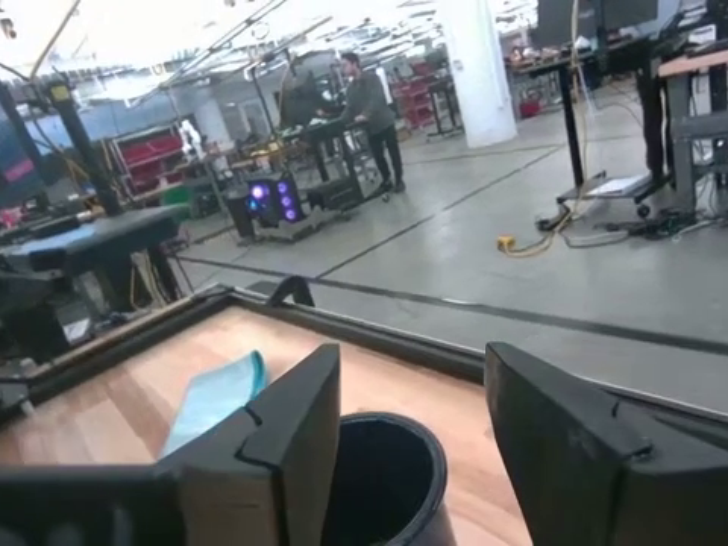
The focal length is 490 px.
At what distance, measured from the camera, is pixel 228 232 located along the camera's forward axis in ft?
19.891

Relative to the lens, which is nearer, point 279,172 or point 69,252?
point 69,252

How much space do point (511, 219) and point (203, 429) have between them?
11.480ft

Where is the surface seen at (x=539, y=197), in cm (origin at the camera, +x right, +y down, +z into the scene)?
(141.9, -60.8, 397.8)

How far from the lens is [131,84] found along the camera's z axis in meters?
5.215

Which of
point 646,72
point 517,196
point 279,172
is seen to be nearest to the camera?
point 646,72

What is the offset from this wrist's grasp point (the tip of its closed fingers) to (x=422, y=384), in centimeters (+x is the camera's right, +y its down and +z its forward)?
(4.2, 8.1, 33.4)

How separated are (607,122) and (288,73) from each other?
3.285 m

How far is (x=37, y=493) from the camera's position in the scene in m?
0.035

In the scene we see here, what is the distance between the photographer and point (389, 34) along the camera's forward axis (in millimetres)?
5828

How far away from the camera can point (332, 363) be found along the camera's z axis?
9.5 cm

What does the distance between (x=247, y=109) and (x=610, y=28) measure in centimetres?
386.6

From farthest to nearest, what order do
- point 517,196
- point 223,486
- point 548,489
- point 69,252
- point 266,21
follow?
point 266,21
point 517,196
point 69,252
point 548,489
point 223,486

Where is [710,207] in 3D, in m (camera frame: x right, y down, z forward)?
(1.976, -0.376, 2.775)

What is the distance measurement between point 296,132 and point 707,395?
4350 mm

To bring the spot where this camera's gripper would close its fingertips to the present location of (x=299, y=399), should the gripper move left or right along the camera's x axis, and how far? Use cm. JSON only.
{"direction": "left", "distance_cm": 2.1}

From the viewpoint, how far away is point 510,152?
18.083 feet

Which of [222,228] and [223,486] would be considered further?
[222,228]

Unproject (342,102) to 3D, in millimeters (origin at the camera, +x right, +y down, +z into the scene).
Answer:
(-229, -1775, 5129)

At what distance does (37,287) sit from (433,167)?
18.804 feet

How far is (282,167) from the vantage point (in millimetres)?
5228

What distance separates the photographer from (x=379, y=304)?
9.680ft

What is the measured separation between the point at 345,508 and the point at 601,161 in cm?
424.0

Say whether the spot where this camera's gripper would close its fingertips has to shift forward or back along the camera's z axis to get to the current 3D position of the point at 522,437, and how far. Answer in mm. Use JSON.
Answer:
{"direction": "back", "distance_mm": 21}

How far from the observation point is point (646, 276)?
2.344 metres

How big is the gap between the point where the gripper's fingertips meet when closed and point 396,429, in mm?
164
